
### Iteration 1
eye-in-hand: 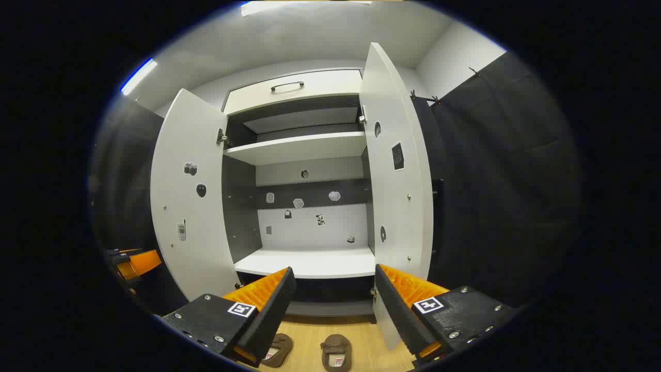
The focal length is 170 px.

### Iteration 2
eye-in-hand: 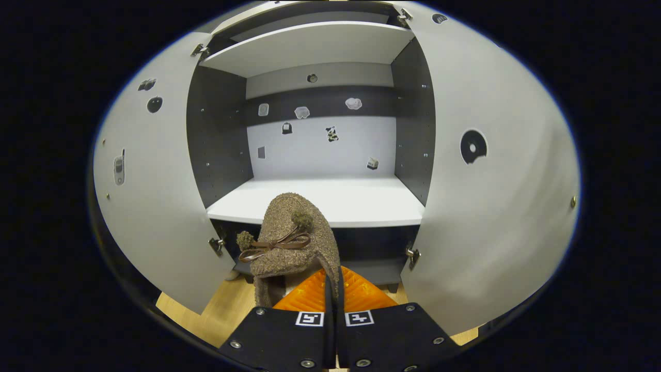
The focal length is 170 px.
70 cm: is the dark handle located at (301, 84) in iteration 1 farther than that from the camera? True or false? False

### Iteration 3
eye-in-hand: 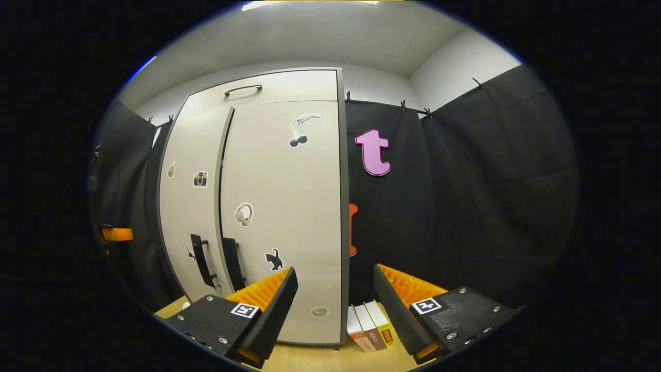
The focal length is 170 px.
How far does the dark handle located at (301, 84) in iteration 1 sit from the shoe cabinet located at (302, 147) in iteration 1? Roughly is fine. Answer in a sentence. A string stretched from the shoe cabinet located at (302, 147) in iteration 1 to the dark handle located at (301, 84) in iteration 1 would measure 25 cm.
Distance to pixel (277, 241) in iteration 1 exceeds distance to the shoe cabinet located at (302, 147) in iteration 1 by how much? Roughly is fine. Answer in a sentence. The range offset of pixel (277, 241) in iteration 1 beyond the shoe cabinet located at (302, 147) in iteration 1 is 15 cm.
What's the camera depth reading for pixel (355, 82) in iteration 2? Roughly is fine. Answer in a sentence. Pixel (355, 82) in iteration 2 sits 41 cm from the camera.
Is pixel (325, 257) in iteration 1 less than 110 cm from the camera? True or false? True
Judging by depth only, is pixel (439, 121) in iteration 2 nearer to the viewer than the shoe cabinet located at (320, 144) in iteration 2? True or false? True
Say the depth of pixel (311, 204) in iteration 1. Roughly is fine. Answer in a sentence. The photo places pixel (311, 204) in iteration 1 at a depth of 68 cm.
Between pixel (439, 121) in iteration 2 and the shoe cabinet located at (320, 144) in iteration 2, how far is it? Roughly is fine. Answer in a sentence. The vector from the shoe cabinet located at (320, 144) in iteration 2 to pixel (439, 121) in iteration 2 has a length of 38 cm.
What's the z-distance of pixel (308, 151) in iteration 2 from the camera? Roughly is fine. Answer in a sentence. The camera's distance to pixel (308, 151) in iteration 2 comes out to 52 cm.
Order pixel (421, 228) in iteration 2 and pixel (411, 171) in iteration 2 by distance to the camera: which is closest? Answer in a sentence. The nearer to the camera, of pixel (421, 228) in iteration 2 and pixel (411, 171) in iteration 2, is pixel (421, 228) in iteration 2.
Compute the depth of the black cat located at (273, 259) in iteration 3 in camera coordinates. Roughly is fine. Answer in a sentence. The black cat located at (273, 259) in iteration 3 appears at a camera distance of 28 cm.
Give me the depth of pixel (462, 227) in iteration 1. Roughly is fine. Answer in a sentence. The camera is separated from pixel (462, 227) in iteration 1 by 84 cm.
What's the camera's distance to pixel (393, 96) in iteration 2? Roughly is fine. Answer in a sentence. Pixel (393, 96) in iteration 2 lies at roughly 42 cm from the camera.
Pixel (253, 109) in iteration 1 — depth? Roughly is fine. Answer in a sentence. Relative to the camera, pixel (253, 109) in iteration 1 sits at a depth of 45 cm.
